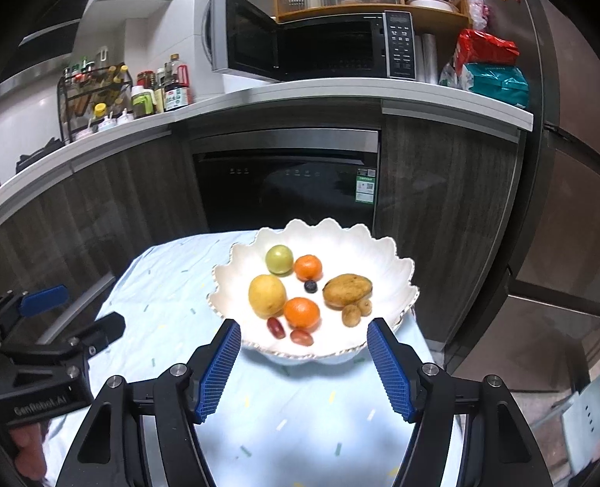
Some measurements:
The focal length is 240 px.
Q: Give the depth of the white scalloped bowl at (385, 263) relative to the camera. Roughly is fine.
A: 35 cm
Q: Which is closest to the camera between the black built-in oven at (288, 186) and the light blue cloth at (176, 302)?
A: the light blue cloth
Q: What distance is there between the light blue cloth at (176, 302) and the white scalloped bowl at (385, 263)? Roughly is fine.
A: 35 cm
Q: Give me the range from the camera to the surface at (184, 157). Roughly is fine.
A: 72 cm
